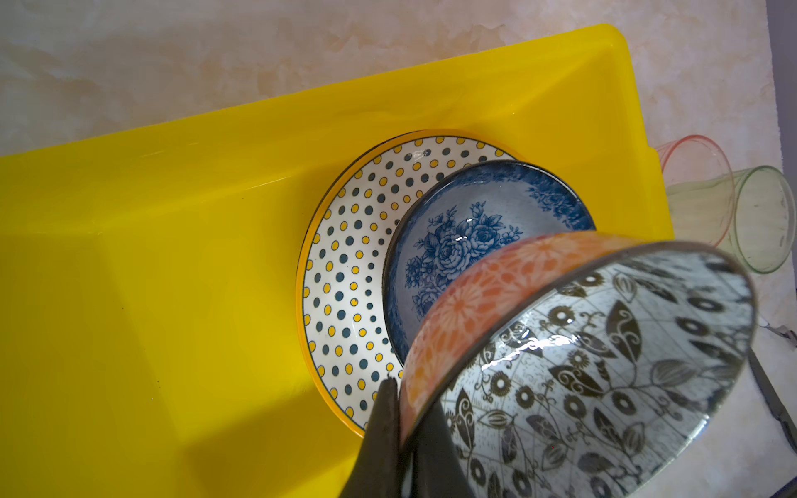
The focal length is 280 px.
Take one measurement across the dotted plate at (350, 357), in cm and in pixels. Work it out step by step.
Real span ≈ 16.8 cm
Edge pixels: (314, 380), (444, 130)
Apparent span = √((444 - 314)² + (380 - 130)²) = 282 px
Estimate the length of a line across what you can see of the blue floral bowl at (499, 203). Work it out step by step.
Real span ≈ 10.1 cm
Edge pixels: (383, 299), (557, 177)
Apparent span = √((557 - 383)² + (299 - 177)²) = 213 px
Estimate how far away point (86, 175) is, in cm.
11.1
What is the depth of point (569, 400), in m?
0.13
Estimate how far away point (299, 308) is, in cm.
16.3
